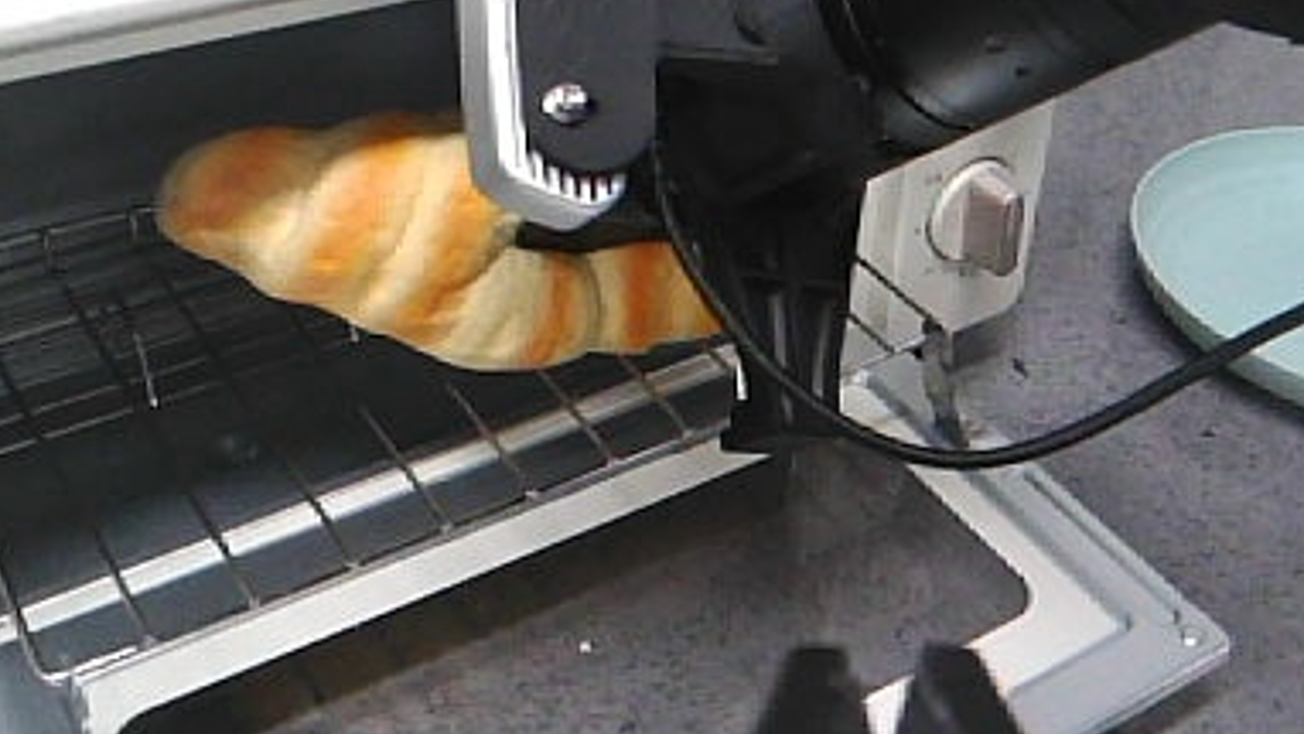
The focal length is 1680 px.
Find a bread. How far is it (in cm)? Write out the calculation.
Pixel: (360, 220)
Edges: (200, 147), (699, 335)
Size in pixels = √((699 − 200)² + (335 − 147)²) = 533 px
Real size ≈ 13.2 cm
Distance from the camera = focal length × real size ÷ size in pixels = 1680 × 13.2 ÷ 533 = 41.6 cm
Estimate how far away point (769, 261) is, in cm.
35.8
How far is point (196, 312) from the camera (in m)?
0.51
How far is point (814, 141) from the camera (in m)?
0.33
